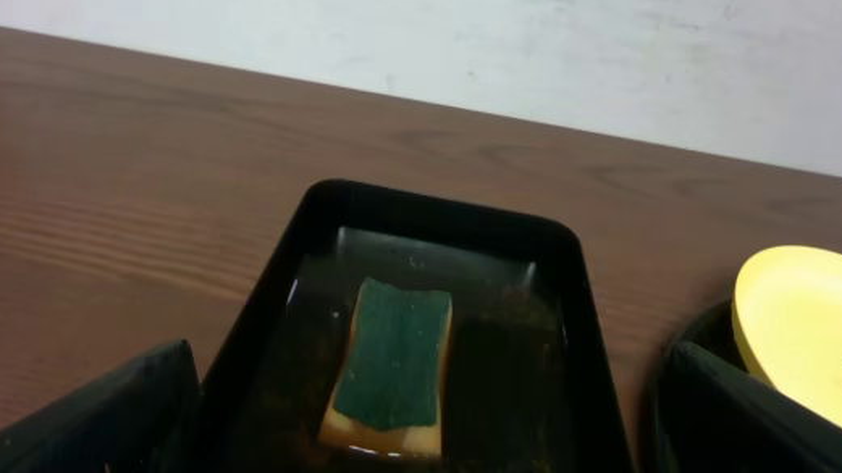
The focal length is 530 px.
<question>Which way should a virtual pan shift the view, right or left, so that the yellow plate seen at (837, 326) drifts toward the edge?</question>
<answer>left</answer>
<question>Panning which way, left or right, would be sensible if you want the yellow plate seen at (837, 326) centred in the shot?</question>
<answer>right</answer>
